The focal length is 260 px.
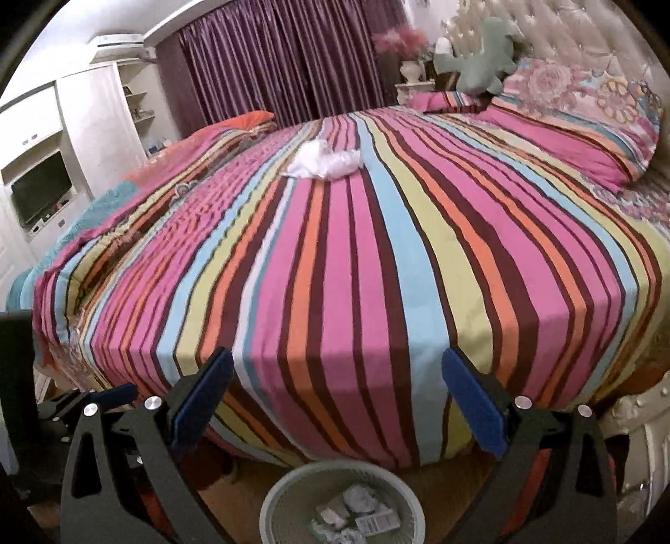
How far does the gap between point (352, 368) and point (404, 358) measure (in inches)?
1.58

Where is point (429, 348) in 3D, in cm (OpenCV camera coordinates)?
(6.7, 5.4, 17.6)

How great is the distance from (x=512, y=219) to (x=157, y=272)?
0.515 metres

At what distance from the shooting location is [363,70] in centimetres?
211.2

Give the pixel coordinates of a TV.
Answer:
[42,188]

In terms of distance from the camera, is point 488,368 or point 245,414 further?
point 245,414

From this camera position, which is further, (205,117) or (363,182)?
(205,117)

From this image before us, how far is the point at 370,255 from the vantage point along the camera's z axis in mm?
250

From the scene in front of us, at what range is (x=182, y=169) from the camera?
723mm

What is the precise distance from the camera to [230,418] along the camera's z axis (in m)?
0.254

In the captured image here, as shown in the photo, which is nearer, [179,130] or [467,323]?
[467,323]

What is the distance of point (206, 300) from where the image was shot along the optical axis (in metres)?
0.263

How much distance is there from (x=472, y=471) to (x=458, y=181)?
1.975 ft

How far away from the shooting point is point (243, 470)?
0.499m

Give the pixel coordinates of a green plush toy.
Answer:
(481,55)

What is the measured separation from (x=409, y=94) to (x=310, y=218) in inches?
69.30

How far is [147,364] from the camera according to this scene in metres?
0.237

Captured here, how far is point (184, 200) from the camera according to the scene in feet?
2.096

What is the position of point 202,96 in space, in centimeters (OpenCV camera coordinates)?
(-165.6, -216.7, 220.9)
